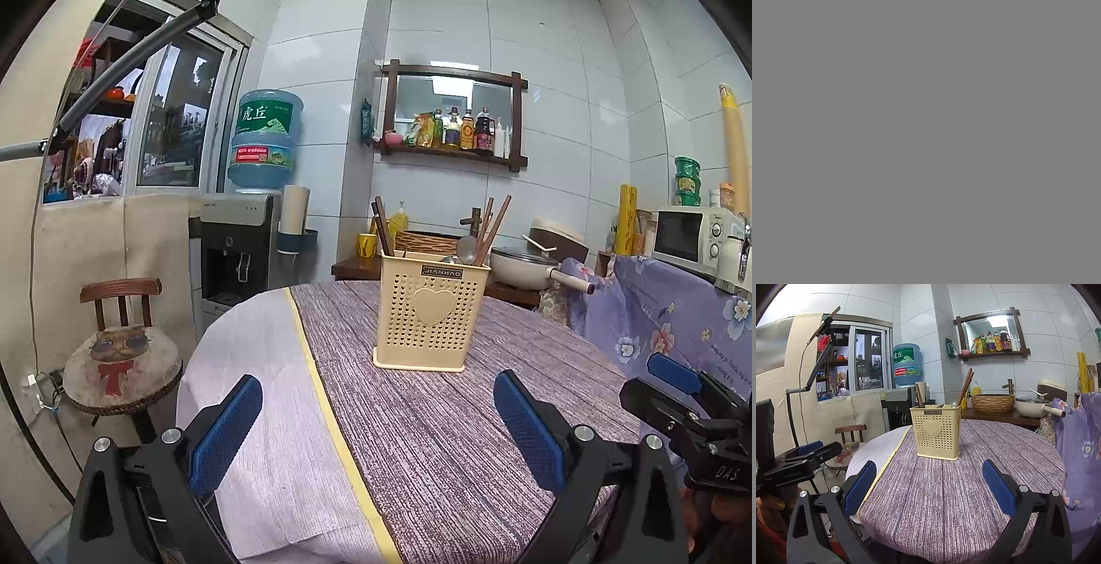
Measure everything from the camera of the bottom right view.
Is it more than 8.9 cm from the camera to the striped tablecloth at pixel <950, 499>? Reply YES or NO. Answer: YES
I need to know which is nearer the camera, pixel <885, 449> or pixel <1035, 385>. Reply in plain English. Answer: The nearer one is pixel <885, 449>.
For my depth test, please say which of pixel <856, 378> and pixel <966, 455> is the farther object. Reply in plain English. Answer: My answer is pixel <856, 378>.
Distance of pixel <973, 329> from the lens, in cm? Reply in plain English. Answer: Its depth is about 112.8 cm.
